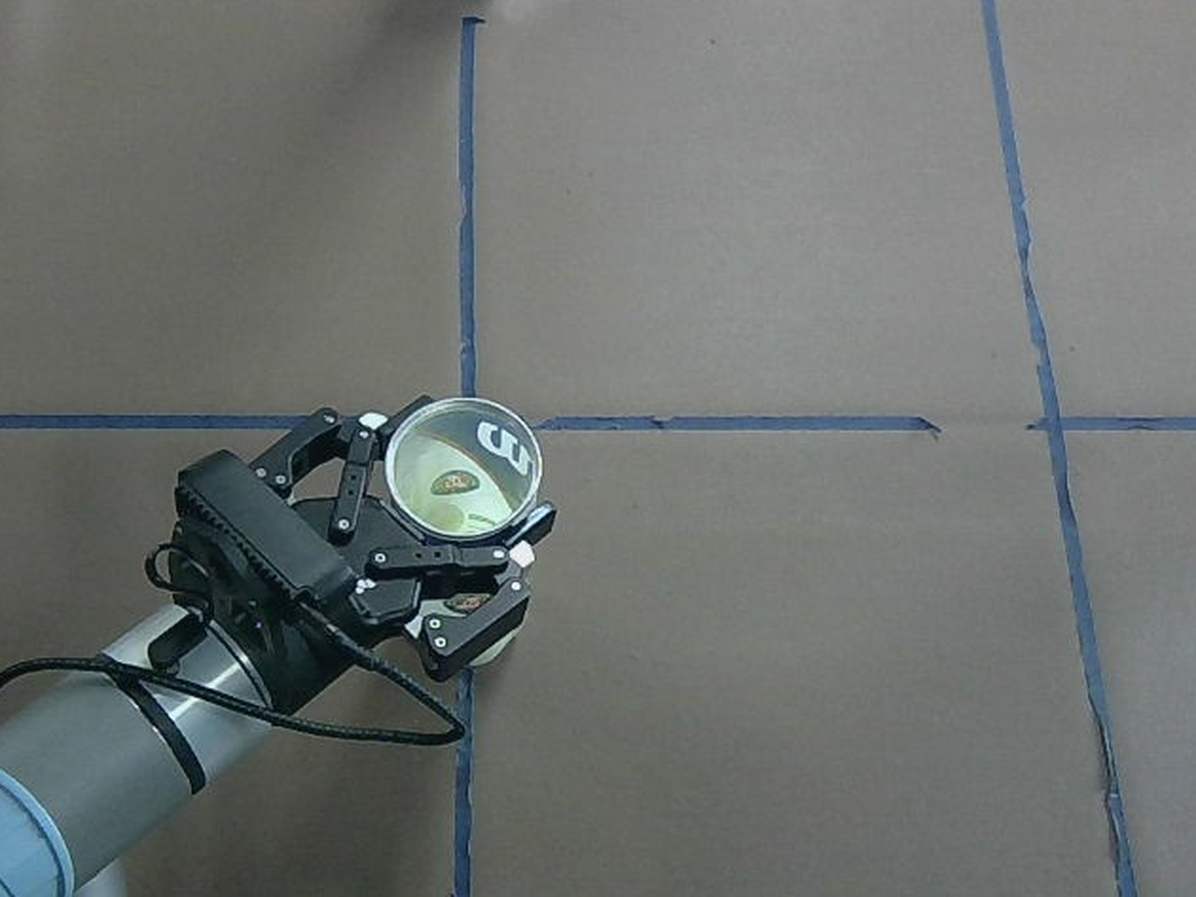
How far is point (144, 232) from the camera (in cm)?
94.4
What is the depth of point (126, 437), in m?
0.891
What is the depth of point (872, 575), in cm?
86.1
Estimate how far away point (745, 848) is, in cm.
79.6
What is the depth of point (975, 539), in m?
0.871
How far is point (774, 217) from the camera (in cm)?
96.2
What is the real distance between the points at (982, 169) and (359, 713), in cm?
60.7
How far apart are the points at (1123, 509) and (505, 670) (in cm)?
42.6
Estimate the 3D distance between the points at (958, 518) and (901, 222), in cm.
23.2
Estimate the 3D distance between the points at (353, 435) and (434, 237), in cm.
33.3
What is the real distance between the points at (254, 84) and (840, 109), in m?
0.438
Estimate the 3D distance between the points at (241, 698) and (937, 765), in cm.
45.9
